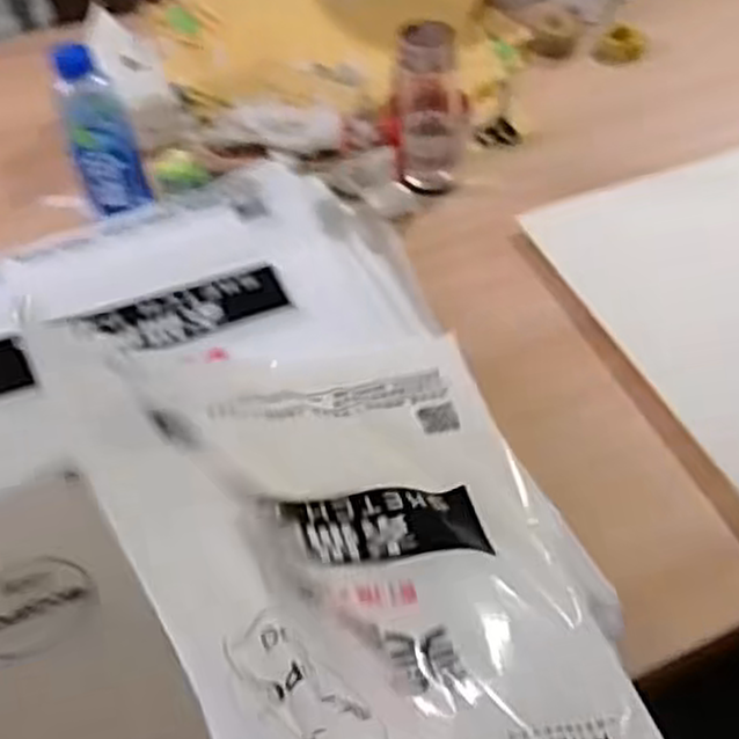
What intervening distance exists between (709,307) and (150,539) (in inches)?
28.02

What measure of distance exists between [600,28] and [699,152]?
35.5 centimetres

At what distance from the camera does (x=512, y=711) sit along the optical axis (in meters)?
0.551

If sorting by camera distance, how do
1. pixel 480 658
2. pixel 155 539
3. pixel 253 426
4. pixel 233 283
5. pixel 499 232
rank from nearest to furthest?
pixel 155 539 → pixel 480 658 → pixel 253 426 → pixel 233 283 → pixel 499 232

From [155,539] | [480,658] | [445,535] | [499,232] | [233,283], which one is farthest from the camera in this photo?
[499,232]

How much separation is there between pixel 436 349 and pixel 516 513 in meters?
0.193

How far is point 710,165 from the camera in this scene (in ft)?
3.202

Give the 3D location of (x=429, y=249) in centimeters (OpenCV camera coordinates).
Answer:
(7.2, -13.8, 106.6)

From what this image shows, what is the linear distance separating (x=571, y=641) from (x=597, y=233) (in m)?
0.558

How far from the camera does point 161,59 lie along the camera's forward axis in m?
1.263

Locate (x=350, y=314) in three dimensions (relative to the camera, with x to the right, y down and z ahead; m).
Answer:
(-0.015, -0.052, 0.879)

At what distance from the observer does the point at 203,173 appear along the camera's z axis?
1081 millimetres

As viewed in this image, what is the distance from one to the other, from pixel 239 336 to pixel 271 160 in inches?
10.84

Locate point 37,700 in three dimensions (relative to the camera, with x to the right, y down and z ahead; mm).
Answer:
(-222, 225, 657)

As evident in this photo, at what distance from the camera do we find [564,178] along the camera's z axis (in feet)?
3.511

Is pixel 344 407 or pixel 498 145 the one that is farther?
pixel 498 145

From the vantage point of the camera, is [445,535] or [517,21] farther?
[517,21]

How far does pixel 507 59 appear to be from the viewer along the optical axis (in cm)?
125.8

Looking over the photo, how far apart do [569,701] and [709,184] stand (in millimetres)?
622

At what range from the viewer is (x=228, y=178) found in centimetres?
104.4

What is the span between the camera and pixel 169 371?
0.814 metres

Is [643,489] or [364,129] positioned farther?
[364,129]

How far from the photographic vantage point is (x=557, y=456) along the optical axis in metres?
0.839
